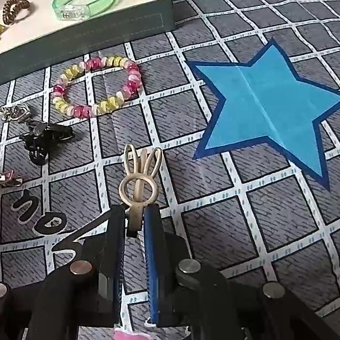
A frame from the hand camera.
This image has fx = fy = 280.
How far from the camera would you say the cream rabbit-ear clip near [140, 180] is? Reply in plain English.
Roughly 14.2 centimeters from the viewpoint.
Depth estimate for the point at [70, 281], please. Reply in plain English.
It's 6.8 centimeters away.
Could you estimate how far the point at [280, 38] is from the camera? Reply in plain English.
Around 21.4 centimeters.
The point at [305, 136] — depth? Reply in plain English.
Roughly 16.8 centimeters from the viewpoint.
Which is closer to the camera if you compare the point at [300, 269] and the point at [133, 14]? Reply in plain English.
That would be the point at [300, 269].
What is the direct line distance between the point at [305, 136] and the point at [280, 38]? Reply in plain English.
Approximately 10.5 centimeters.
